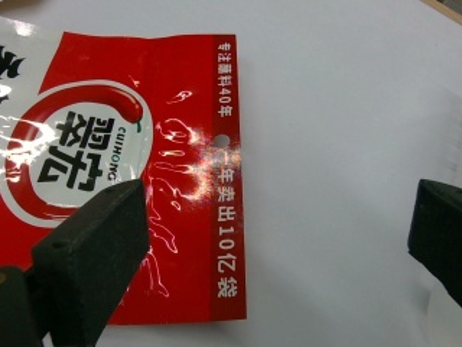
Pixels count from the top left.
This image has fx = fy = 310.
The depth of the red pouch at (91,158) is 0.146 m.
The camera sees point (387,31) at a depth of 0.278 m.
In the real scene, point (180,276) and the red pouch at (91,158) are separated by 0.069 m, point to point.
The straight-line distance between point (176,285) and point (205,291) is 0.011 m.
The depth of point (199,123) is 0.159 m.
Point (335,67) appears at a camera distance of 0.231 m.
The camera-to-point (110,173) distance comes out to 0.143 m.
